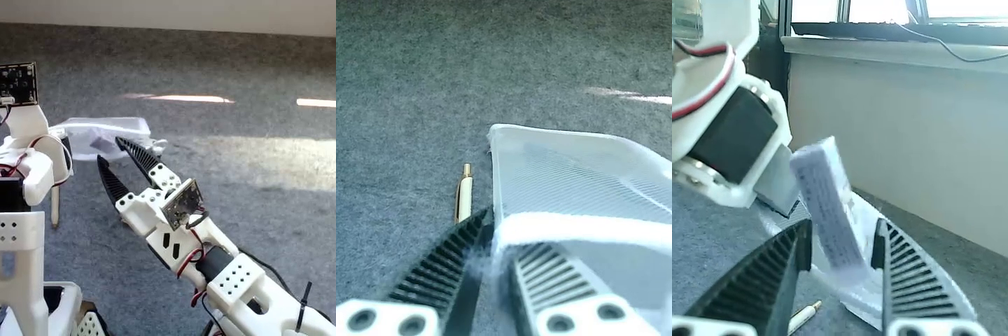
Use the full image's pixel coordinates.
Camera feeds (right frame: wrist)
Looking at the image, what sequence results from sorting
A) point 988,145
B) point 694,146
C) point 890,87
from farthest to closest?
point 890,87
point 988,145
point 694,146

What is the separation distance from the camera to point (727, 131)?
0.337 feet

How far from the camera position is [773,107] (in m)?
0.114

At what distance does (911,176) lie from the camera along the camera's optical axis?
51.7 centimetres

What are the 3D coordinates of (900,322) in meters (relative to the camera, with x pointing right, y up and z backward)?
(0.014, -0.037, -0.076)

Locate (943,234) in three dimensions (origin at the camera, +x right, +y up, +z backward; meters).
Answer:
(0.154, -0.098, -0.471)

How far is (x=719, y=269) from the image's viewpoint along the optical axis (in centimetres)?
35.6

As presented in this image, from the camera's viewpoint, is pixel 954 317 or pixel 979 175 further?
pixel 979 175

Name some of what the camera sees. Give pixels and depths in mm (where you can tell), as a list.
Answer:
- pouch [858,298]
- white printed eraser [827,205]: 121 mm

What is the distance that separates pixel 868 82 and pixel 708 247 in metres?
0.359

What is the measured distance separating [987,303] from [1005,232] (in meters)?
0.120

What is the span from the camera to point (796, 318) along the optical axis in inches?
11.50

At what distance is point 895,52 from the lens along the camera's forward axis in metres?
0.460

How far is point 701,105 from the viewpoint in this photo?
97 millimetres

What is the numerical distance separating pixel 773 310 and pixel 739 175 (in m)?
0.048

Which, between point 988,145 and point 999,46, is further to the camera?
point 988,145

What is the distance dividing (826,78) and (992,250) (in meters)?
0.414

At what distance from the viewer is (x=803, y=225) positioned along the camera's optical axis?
126mm
